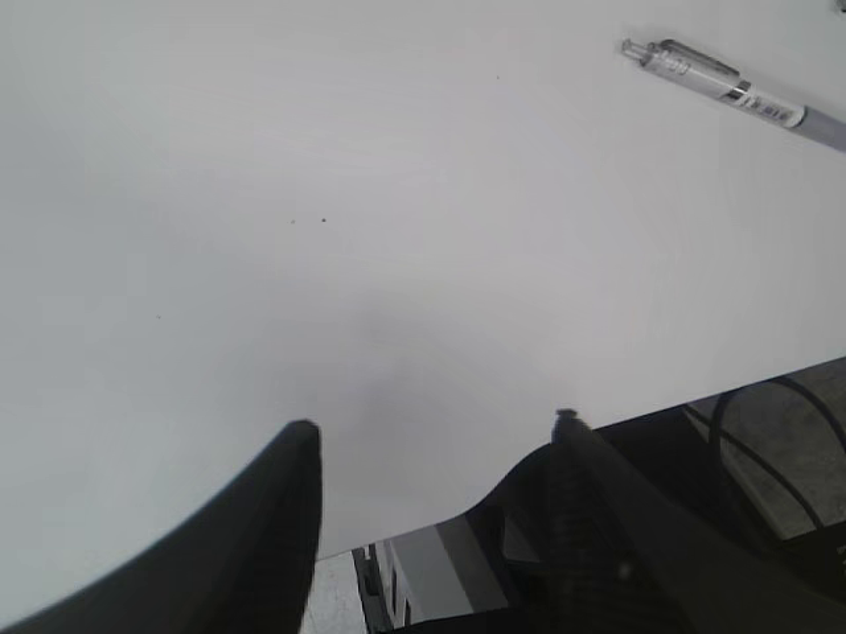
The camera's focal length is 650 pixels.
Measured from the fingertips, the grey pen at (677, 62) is 248mm away.
